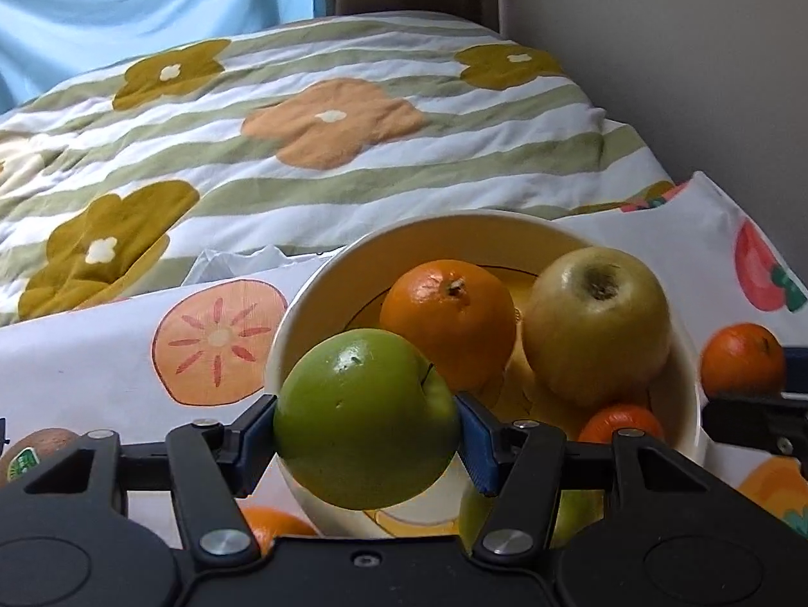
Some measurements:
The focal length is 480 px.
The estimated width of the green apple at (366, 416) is 4.9 centimeters.
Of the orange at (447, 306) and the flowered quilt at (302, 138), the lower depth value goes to the orange.
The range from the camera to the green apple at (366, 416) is 11.4 centimeters.
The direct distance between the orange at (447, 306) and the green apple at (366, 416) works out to 8.8 centimeters.
